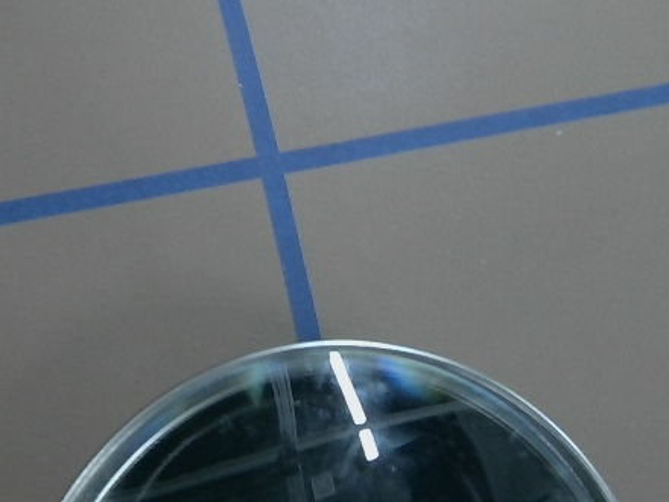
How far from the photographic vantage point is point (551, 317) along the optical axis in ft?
1.01

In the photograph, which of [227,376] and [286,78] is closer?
[227,376]

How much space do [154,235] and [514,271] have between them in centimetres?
15.6

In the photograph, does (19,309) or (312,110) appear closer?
(19,309)

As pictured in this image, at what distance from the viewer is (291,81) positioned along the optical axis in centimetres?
32.0

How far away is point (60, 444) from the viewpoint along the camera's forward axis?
26.8cm

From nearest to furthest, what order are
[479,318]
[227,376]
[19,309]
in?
1. [227,376]
2. [19,309]
3. [479,318]

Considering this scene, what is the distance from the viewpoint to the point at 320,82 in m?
0.32

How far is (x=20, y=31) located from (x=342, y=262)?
0.570 feet

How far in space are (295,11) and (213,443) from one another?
199mm

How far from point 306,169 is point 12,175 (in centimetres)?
12.4

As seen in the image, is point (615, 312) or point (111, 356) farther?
point (615, 312)

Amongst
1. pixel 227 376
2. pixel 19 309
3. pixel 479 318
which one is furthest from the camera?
pixel 479 318

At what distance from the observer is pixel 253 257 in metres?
0.30

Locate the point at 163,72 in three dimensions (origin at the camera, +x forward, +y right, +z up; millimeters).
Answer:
(312, -75, 79)

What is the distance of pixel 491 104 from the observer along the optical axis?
33.0cm

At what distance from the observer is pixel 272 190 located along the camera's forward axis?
12.05 inches

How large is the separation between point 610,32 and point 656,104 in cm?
4.1

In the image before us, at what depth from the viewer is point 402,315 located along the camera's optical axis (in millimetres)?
300

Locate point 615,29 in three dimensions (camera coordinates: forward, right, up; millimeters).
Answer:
(348, 134, 105)

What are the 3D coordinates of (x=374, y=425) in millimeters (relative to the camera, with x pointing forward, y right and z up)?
(245, 14, -61)

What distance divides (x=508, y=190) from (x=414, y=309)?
0.07m

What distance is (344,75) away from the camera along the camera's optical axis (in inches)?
12.74
